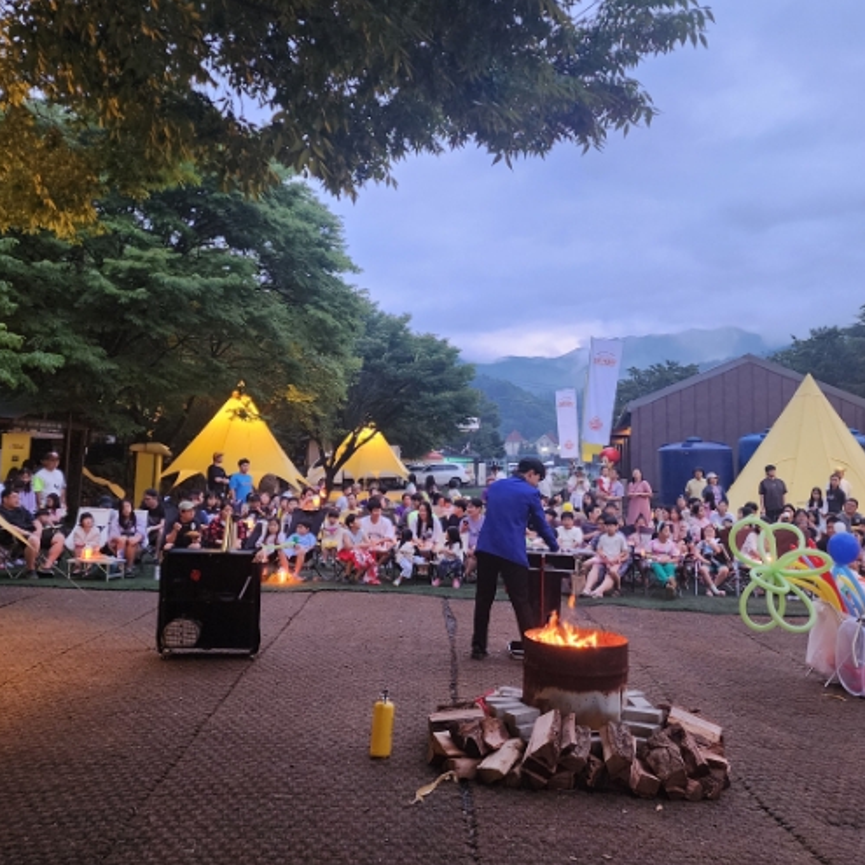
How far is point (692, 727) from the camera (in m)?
4.99
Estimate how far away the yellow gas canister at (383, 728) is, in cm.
470.3
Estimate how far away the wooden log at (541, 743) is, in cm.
447.3
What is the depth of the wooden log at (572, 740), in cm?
444.1
